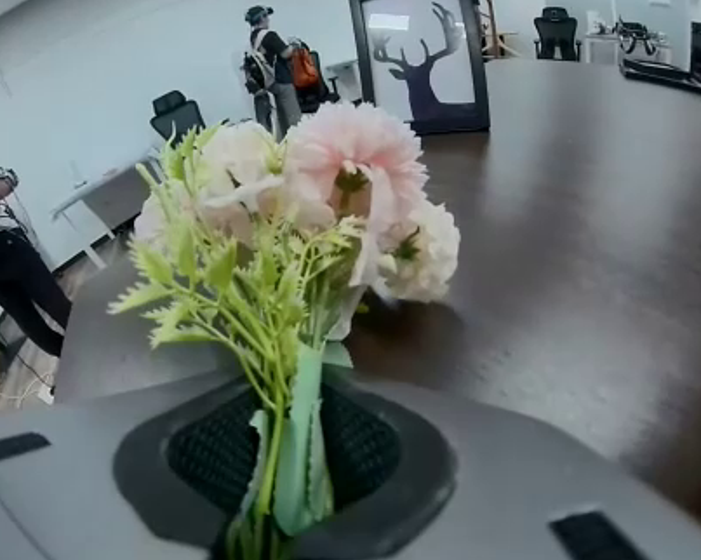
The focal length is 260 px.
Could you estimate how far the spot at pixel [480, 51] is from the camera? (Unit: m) Approx. 0.226 m
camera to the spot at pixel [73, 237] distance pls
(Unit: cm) Approx. 211.1 cm
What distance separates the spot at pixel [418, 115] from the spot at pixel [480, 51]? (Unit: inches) Approx. 4.2 in
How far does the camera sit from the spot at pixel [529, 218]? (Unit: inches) Approx. 6.4 in
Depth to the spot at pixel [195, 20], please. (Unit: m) Approx. 1.754 m
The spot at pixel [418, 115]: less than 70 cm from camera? Yep
